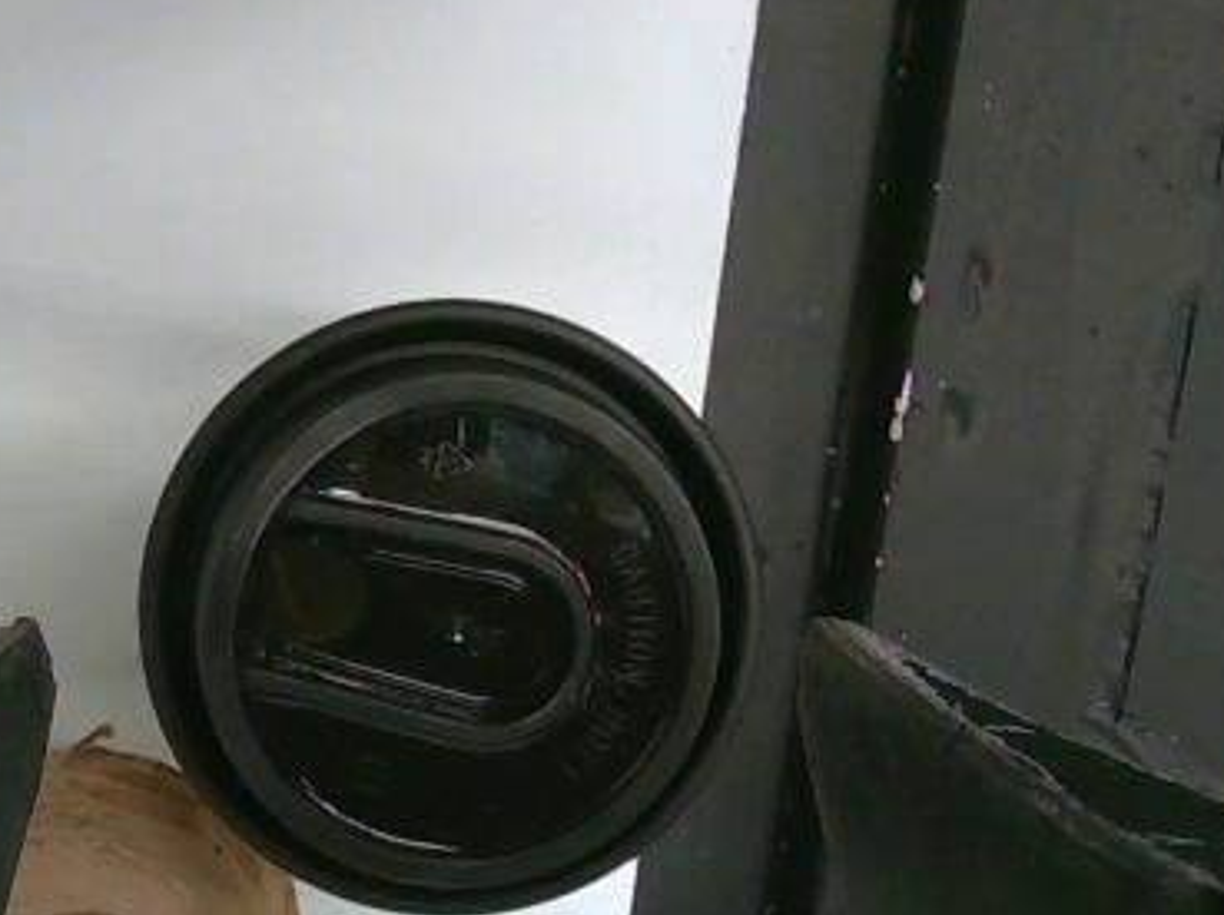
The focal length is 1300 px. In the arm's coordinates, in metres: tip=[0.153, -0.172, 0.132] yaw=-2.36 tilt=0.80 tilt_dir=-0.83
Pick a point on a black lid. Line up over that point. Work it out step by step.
Black lid: pixel (449, 571)
Going straight down, the gripper lands at: (414, 623)
Gap right in the picture ≈ 0.004 m
Gap up in the picture ≈ 0.007 m
Picture right, in the arm's axes = (cos(yaw), sin(yaw)) = (cos(-2.36), sin(-2.36)) = (-0.710, -0.704)
Picture up, in the arm's axes = (-sin(yaw), cos(yaw)) = (0.704, -0.710)
Move = gap right × picture right + gap up × picture up = 0.004 × (-0.710, -0.704) + 0.007 × (0.704, -0.710) = (0.002, -0.008) m
New position = tip + move = (0.153, -0.172) + (0.002, -0.008) = (0.155, -0.180) m
Length of the move = √(0.002² + (-0.008)²) = 0.008 m
Already lined up (within 0.02 m)? 0.008 < 0.02, so yes
